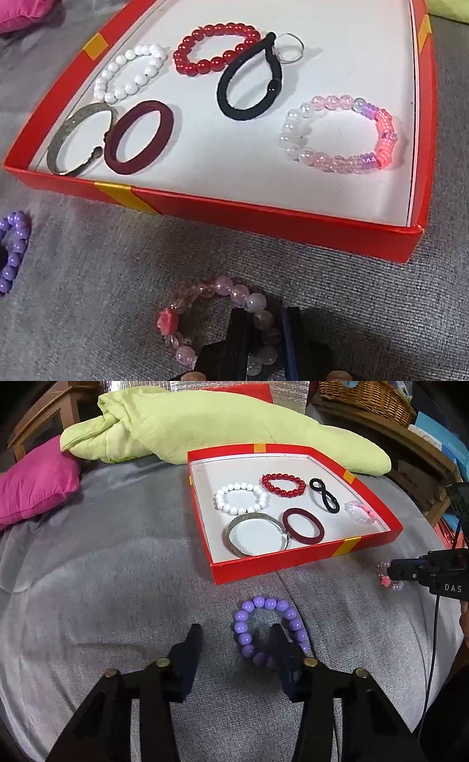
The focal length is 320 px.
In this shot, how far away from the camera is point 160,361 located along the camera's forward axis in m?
0.119

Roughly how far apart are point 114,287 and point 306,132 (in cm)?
12.0

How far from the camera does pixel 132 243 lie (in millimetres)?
153

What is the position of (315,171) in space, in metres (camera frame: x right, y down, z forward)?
(0.037, -0.009, 0.143)

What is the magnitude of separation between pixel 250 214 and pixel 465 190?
0.105 metres

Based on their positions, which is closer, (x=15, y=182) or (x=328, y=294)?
(x=328, y=294)

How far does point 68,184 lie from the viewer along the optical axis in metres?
0.163

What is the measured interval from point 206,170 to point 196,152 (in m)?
0.015

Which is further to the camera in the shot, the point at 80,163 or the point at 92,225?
the point at 80,163

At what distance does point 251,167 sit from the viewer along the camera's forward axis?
15.4 cm

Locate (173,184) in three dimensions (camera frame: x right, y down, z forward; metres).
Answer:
(-0.031, -0.004, 0.163)

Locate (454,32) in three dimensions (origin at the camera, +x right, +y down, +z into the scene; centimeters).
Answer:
(17.6, -14.1, 20.0)

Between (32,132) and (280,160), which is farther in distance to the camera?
(32,132)

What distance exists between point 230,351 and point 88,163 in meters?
0.157

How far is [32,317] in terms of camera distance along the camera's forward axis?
0.147 metres

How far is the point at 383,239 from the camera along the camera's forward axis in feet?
0.334

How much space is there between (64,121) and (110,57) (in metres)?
0.079

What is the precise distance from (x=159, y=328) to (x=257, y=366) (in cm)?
4.5

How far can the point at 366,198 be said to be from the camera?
130 mm

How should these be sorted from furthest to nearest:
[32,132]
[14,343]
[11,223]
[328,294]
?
[32,132] > [11,223] > [14,343] > [328,294]

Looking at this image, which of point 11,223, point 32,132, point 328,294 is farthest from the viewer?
point 32,132

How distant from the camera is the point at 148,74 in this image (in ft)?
0.727

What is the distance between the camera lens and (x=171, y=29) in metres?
0.265
